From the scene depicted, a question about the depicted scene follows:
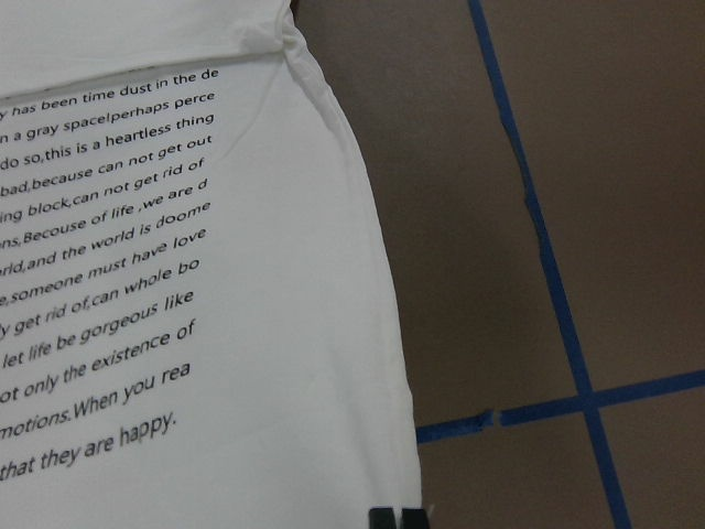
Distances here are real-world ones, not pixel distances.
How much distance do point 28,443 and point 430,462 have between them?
228 millimetres

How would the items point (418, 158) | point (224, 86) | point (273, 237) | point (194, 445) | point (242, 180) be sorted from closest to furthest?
point (194, 445), point (273, 237), point (242, 180), point (224, 86), point (418, 158)

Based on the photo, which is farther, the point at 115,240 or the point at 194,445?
the point at 115,240

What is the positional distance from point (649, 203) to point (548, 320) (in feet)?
0.37

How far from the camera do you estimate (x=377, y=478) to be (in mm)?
223

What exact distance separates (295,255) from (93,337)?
12.5 centimetres

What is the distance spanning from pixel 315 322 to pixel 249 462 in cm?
7.9

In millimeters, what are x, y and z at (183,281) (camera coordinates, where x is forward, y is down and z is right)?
(302, 11, -101)

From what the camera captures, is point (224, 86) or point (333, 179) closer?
point (333, 179)

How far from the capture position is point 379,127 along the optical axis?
37.8cm

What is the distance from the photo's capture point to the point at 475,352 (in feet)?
1.10

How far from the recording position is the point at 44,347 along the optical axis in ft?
0.96

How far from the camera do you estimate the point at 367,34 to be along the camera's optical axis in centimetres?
39.9

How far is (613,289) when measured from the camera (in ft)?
1.13

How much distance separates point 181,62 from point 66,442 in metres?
0.26

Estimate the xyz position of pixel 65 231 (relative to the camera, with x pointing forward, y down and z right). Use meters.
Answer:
(0.320, -0.019, -0.181)

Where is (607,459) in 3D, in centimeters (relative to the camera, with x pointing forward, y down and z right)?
(31.3, 12.1, 15.6)

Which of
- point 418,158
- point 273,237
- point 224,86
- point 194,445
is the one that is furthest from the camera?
point 418,158

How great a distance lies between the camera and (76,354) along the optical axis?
289mm

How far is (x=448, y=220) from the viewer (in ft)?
1.17

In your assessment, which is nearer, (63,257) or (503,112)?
(63,257)

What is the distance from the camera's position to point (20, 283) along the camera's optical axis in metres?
0.31

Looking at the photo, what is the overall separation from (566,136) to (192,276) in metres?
0.28
